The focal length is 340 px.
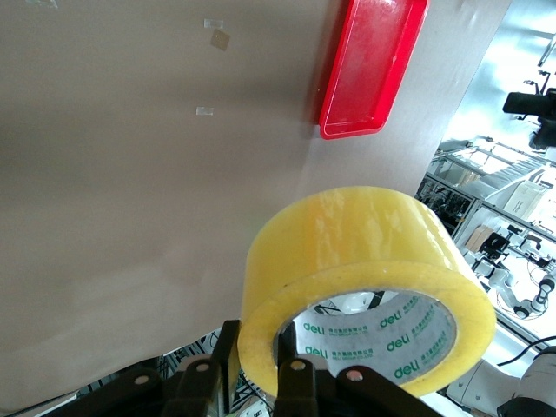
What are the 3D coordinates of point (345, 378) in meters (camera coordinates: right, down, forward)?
(0.021, 0.054, 0.108)

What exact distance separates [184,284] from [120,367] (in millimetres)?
243

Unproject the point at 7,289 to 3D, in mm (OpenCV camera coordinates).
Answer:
(-411, 117, 502)

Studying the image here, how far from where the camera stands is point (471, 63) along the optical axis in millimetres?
1165

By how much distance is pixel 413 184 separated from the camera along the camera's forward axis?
140.0 centimetres

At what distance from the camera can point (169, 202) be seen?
2.033 feet

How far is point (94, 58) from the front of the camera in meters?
0.424

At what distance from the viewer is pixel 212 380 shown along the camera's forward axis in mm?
111

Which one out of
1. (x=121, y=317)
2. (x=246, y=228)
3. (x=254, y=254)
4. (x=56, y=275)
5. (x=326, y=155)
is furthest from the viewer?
(x=326, y=155)

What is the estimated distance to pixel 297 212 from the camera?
0.142 meters

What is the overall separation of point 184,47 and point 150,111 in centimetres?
10.7

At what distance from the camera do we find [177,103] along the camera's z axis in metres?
0.530

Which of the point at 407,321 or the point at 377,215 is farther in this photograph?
the point at 407,321

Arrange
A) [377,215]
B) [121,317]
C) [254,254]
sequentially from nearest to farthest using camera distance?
1. [377,215]
2. [254,254]
3. [121,317]

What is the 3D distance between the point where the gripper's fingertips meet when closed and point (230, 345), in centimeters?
3.0

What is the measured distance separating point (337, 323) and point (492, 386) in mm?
333

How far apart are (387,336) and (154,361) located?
0.819 m

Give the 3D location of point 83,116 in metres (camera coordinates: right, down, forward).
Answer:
(-0.266, -0.129, 0.450)

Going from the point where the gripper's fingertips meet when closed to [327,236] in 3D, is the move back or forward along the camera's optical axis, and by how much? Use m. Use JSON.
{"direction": "back", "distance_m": 0.041}

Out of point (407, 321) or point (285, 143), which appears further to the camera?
point (285, 143)

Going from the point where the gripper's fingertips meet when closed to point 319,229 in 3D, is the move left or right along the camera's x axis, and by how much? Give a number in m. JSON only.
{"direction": "right", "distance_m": 0.025}

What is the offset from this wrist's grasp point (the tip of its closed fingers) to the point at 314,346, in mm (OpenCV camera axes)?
(29, 11, 20)

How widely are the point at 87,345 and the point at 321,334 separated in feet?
2.151

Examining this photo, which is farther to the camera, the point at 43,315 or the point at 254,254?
the point at 43,315

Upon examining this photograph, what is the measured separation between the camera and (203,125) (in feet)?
1.909

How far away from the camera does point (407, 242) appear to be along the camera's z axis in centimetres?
11.9

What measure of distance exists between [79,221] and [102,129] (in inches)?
6.05
